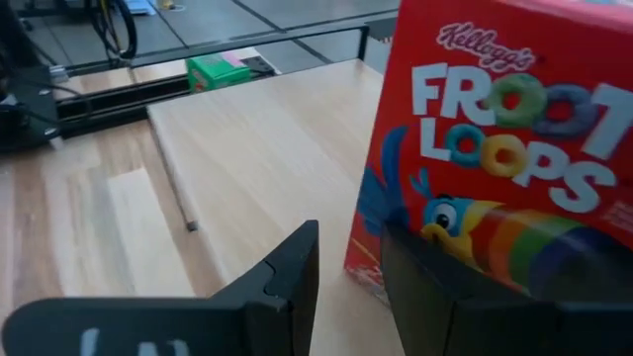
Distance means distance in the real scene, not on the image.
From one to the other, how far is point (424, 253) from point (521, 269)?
0.027 metres

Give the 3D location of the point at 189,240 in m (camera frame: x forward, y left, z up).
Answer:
(0.325, 0.133, -0.062)

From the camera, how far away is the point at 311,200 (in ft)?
0.587

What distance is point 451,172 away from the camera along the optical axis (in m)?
0.087

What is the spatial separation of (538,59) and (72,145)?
0.506m

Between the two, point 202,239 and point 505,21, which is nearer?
point 505,21

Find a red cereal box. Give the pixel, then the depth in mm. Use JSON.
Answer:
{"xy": [504, 148], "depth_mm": 76}

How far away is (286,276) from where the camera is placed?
0.066m

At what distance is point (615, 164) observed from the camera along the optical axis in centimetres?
6.4

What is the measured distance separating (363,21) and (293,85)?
3420mm

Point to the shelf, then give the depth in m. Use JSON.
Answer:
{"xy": [256, 148], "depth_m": 0.207}

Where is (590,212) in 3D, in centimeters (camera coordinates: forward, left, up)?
(7.0, -6.0, -0.7)

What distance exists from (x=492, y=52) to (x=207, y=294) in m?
0.289

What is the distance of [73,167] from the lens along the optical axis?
1.267 ft

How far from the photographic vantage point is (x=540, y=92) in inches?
2.68

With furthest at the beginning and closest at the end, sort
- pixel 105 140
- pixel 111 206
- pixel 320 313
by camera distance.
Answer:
pixel 105 140 > pixel 111 206 > pixel 320 313

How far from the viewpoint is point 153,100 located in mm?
471

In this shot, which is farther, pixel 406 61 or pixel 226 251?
pixel 226 251

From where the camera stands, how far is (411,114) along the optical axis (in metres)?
0.090
